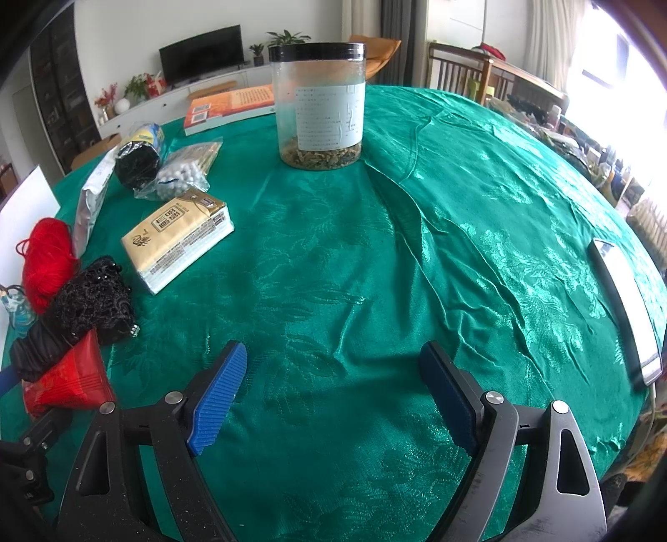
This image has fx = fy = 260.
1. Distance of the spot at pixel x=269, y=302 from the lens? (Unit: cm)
13.7 cm.
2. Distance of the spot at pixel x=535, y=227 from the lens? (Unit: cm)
17.7 cm.
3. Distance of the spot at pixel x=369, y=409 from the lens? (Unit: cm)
10.2 cm.
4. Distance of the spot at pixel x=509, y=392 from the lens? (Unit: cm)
9.9 cm.
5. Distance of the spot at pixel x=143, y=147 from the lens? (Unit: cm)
19.5 cm.
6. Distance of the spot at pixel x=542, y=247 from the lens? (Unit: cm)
16.2 cm.
